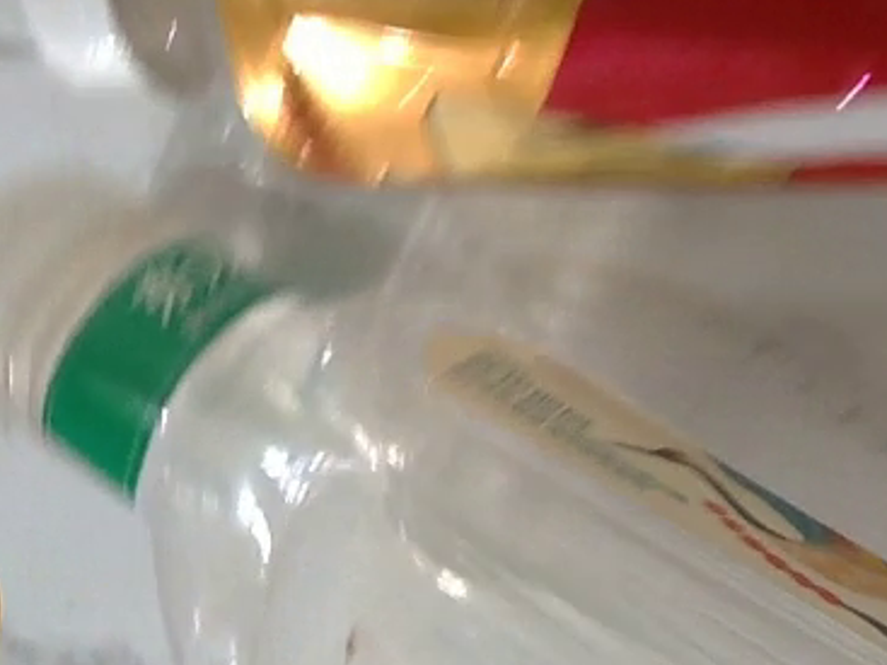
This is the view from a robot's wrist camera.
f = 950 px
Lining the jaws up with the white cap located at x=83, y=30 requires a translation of 5 cm left and 4 cm up.
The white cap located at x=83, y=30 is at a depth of 12 cm.
